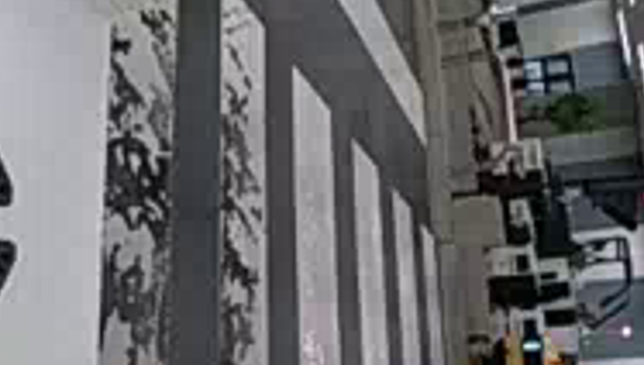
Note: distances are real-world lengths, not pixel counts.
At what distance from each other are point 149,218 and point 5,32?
161.4 cm

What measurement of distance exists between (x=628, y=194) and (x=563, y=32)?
7528mm

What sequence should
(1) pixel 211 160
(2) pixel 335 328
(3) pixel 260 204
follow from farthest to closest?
1. (2) pixel 335 328
2. (3) pixel 260 204
3. (1) pixel 211 160

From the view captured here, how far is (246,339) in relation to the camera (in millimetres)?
2578

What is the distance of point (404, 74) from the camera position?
6151mm

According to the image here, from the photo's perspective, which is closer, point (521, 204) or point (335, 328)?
point (335, 328)

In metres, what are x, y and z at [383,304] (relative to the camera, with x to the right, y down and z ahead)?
(0.355, 0.729, 4.465)

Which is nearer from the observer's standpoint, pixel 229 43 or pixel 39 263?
pixel 39 263

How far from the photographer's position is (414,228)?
568.6cm

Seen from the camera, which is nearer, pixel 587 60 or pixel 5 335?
pixel 5 335

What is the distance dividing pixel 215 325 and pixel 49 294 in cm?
191.2

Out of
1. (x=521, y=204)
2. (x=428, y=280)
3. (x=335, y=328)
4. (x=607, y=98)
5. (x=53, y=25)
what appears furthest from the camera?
(x=607, y=98)

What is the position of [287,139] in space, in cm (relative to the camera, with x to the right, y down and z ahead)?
(-15.8, -18.4, 327.1)

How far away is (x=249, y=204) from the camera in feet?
9.092

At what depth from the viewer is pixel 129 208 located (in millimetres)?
1984

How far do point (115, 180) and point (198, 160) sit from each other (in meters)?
0.507

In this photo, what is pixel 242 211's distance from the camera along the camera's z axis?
2694 millimetres

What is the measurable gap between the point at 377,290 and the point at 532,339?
2.920m

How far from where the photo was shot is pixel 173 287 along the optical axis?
2154 millimetres

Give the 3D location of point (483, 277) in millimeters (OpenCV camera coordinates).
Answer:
(1785, 1073, 8560)

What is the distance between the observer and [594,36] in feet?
42.644

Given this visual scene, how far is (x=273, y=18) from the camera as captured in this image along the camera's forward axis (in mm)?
3328

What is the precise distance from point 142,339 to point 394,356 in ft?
9.185
